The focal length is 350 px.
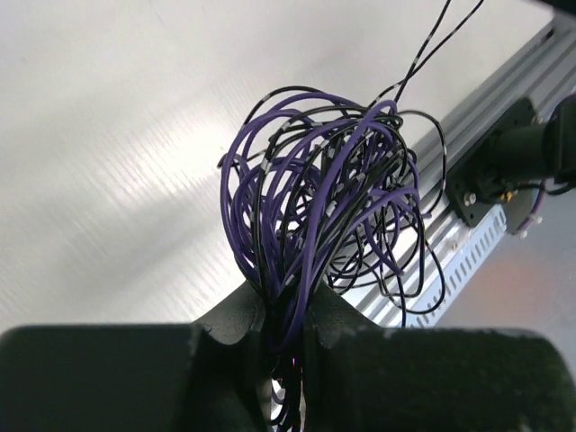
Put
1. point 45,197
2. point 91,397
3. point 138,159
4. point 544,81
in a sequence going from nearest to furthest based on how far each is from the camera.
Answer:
1. point 91,397
2. point 45,197
3. point 138,159
4. point 544,81

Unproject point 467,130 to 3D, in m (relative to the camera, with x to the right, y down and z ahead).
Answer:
(0.204, -0.105, 0.403)

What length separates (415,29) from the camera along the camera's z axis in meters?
0.363

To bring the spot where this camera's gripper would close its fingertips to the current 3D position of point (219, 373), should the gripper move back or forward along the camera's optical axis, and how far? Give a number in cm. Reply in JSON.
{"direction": "back", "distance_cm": 10.5}

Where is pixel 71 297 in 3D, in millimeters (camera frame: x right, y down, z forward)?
(-137, 47, 218)

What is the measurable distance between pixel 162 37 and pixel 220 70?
0.045 meters

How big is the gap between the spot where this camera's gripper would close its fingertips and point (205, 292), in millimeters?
130

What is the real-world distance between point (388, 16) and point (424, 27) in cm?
5.2

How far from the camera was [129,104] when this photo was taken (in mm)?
234

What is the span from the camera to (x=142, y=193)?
23.8 centimetres

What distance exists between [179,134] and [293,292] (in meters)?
0.188

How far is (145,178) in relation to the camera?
9.41 inches

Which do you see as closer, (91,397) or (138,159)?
(91,397)

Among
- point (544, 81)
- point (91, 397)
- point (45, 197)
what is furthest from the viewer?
point (544, 81)

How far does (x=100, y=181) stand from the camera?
226 millimetres

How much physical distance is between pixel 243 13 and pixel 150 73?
0.091 m

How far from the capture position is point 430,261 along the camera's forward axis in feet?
1.225

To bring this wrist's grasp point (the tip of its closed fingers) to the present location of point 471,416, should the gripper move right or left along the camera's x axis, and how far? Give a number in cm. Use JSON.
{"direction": "right", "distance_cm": 1.6}

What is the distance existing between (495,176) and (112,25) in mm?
399

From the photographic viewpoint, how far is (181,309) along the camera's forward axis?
251 mm

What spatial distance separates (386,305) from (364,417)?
0.331 metres

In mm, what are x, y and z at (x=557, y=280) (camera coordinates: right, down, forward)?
(383, 84, 501)

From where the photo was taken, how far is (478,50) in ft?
1.360

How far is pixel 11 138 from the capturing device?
0.204 metres

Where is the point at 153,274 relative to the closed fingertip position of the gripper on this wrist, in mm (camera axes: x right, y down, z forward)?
(-92, 19, 92)

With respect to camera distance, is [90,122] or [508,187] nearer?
[90,122]

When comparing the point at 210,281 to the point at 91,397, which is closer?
the point at 91,397
